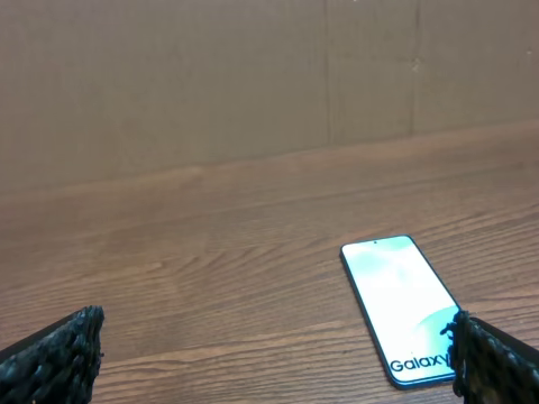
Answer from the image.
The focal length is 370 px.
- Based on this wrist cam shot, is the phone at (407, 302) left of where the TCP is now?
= no
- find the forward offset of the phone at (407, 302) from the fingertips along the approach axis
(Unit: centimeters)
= 16.6
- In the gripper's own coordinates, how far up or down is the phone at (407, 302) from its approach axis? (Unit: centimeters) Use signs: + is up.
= -13.6
